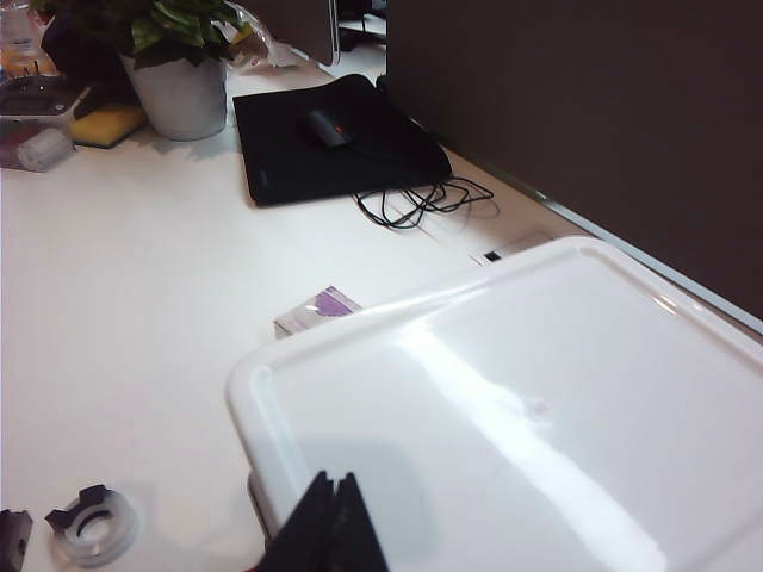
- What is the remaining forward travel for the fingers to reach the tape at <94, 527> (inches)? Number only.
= 6.9
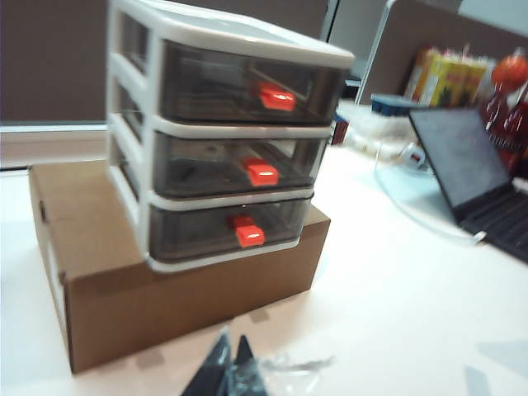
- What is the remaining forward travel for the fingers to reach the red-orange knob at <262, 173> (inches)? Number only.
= 6.2
